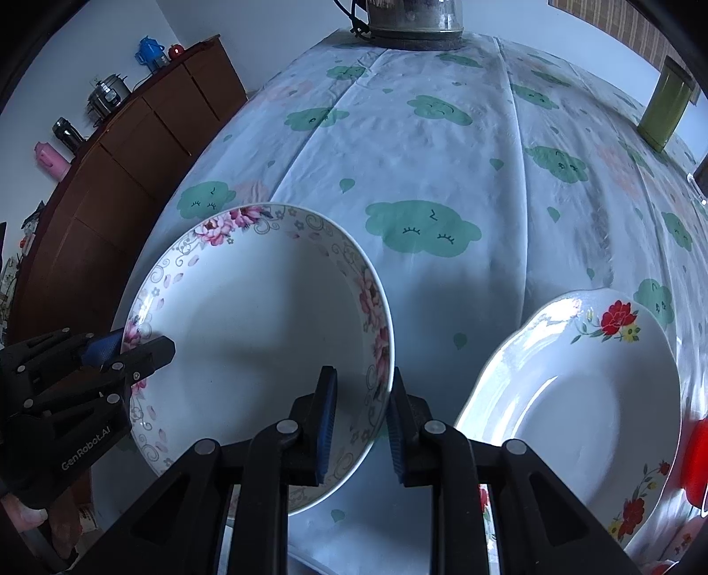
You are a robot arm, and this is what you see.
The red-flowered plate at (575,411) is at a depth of 108 millimetres.
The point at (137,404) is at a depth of 121 millimetres.
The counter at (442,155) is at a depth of 177 millimetres.
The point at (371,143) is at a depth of 191 millimetres.
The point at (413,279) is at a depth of 149 millimetres.
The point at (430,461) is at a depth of 64 millimetres.
